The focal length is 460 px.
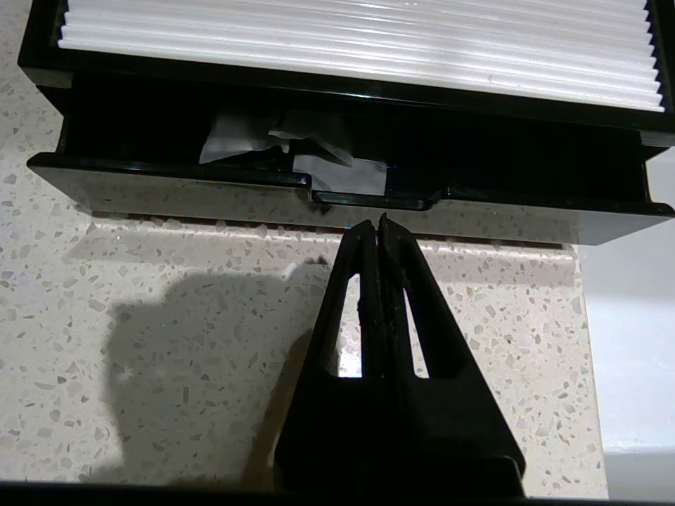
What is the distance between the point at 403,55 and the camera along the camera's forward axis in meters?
0.15

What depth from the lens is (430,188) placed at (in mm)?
197

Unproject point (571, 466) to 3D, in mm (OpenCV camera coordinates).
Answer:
(99, 90, 191)

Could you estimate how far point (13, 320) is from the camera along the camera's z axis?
0.18 m

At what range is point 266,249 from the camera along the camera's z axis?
0.20 metres

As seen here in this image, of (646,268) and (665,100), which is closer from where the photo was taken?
(665,100)

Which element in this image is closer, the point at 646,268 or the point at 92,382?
the point at 92,382

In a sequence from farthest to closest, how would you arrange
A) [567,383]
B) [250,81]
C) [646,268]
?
[646,268]
[567,383]
[250,81]

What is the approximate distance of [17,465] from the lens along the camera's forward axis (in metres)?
0.17

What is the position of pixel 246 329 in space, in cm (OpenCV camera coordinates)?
(-3.7, 3.1, 18.9)

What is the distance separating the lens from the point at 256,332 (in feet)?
0.62

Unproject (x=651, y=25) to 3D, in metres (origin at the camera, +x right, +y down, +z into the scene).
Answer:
(0.114, -0.083, 0.166)

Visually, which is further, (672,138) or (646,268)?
(646,268)

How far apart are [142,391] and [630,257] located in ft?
1.13

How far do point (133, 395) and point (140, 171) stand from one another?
90 mm

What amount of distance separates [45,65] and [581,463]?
0.24 m

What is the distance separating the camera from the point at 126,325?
0.18 meters

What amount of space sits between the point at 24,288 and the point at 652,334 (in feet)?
1.26

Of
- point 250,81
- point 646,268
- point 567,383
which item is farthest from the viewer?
point 646,268

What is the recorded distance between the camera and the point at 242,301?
0.628 feet

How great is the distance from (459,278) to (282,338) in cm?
8.1

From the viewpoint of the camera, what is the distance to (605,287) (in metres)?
0.33
